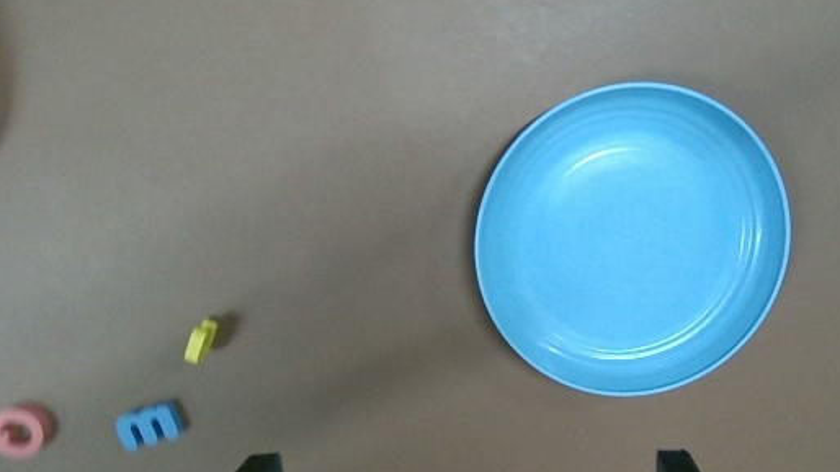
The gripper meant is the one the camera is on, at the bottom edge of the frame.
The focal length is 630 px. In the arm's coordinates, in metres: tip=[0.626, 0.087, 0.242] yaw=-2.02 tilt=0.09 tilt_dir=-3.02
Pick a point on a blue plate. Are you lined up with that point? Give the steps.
Blue plate: at (631, 244)
Spot straight below the gripper: (473, 260)
Offset right in the image ≈ 0.102 m
Offset up in the image ≈ 0.002 m
Image right, in the arm's axes = (cos(yaw), sin(yaw)) = (cos(-2.02), sin(-2.02)) = (-0.434, -0.901)
Image up, in the arm's axes = (-sin(yaw), cos(yaw)) = (0.901, -0.434)
Move = offset right × image right + offset up × image up = 0.102 × (-0.434, -0.901) + 0.002 × (0.901, -0.434) = (-0.042, -0.093) m
Target = tip + move = (0.626, 0.087) + (-0.042, -0.093) = (0.584, -0.006) m
Distance to move = √((-0.042)² + (-0.093)²) = 0.102 m
Lined up (within 0.02 m)? 0.102 ≥ 0.02, so no
